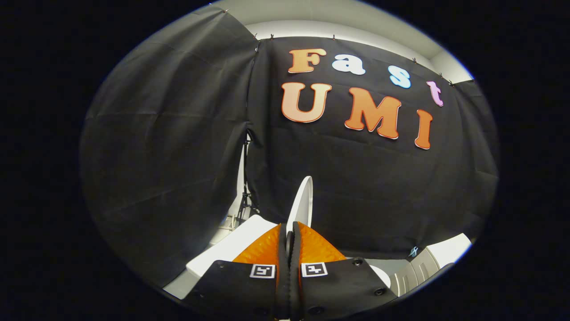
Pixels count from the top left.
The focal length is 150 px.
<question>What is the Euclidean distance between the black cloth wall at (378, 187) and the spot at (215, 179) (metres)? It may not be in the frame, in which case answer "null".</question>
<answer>Roughly 1.077 m</answer>
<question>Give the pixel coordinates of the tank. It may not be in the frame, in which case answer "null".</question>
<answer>null</answer>
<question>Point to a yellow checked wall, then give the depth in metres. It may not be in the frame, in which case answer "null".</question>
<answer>null</answer>
